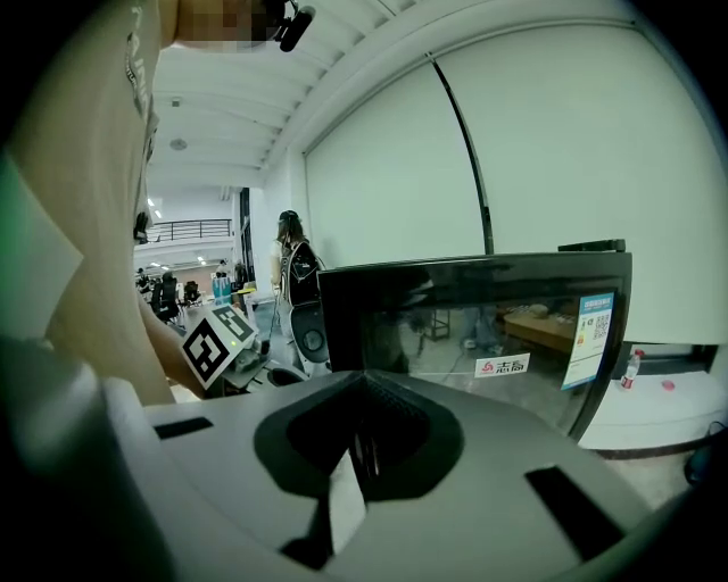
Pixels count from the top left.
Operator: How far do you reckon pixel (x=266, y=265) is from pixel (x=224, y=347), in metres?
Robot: 3.000 m
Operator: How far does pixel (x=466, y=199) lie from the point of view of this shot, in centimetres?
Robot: 80.3 cm
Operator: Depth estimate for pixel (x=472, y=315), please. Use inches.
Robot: 5.6 in
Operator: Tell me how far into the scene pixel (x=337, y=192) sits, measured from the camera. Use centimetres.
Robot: 151.1 cm
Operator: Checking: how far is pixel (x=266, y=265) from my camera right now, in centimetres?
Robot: 268.6 cm
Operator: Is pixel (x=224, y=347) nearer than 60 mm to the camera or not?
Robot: no
